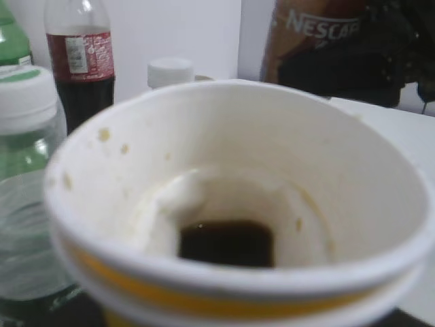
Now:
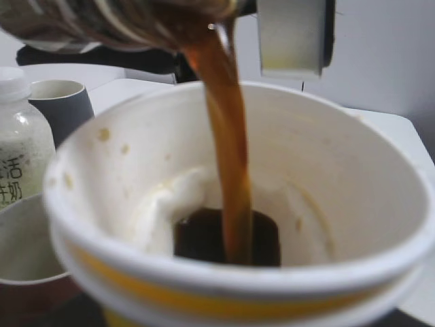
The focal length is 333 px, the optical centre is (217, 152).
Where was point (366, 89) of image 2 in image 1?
out of view
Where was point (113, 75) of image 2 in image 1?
[227, 76]
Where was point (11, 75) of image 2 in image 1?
[182, 65]
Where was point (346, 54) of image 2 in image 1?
out of view
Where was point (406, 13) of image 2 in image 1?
out of view
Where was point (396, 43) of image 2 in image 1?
out of view
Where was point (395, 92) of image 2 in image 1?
out of view
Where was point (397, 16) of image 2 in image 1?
out of view
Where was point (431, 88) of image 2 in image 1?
out of view
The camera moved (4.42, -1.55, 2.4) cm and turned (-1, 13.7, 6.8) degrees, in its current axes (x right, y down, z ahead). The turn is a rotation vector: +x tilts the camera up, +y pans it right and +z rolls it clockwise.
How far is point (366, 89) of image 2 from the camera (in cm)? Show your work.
Match in image 1: out of view, so can't triangulate
Depth ≈ 57.3 cm
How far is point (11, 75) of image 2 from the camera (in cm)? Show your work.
Match in image 1: (182, 65)
Lens distortion: small
Corrected for the turn = (182, 65) rotated by (1, -13.7, -6.8) degrees = (86, 63)
Parallax in x = 86 - 11 = 75 px
Pixels from centre = 86 - 217 = -131 px
Depth = (focal length * move right - pixels from centre * move ahead) / parallax = (333 * 4.42 - (-131) * 2.4) / 75 = (1471.86 - (-314.4)) / 75 = 1786.26 / 75 = 23.8 cm
